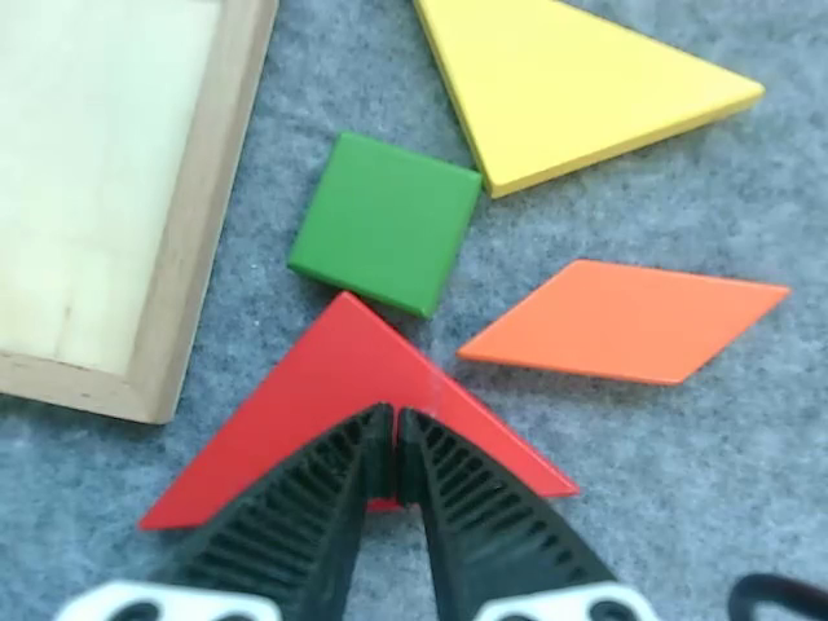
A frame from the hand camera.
Could a parallel gripper set to 2 cm close around the green square? Return a boolean.
False
dist the red triangle near (290, 434) to the green square near (386, 223) (centimetres)? Leave out the unit.
5.1
